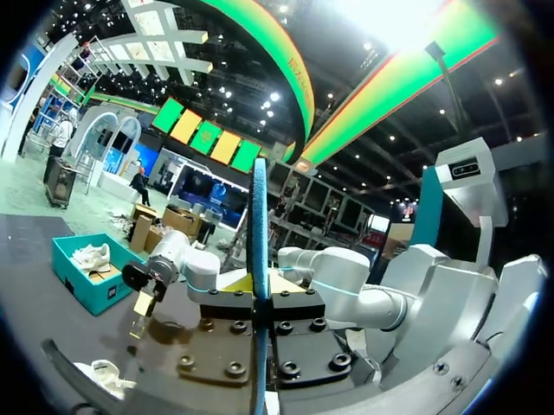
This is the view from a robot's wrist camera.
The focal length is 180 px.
**Question:** Please tell me the depth of the spot at pixel [372, 105] as seen from the camera.
**Answer:** 336 centimetres

**Question:** Please tell me the depth of the insole at pixel [259, 259] as seen from the camera.
**Answer:** 10 centimetres

**Question:** Please tell me the depth of the spot at pixel [364, 309] as seen from the camera.
**Answer:** 33 centimetres

**Question:** Please tell me the depth of the spot at pixel [140, 83] as seen from the camera.
**Answer:** 535 centimetres

**Question:** Please tell me the depth of the spot at pixel [383, 155] as seen from the camera.
**Answer:** 557 centimetres

**Question:** Please tell me the depth of the spot at pixel [349, 186] as seen from the camera.
**Answer:** 739 centimetres

**Question:** Need the camera-distance difference: the spot at pixel [156, 145] minus the spot at pixel [152, 333].
**Answer:** 588 centimetres

**Question:** How much is the distance from the insole at pixel [259, 259] to the spot at pixel [349, 186]?
**Answer:** 810 centimetres

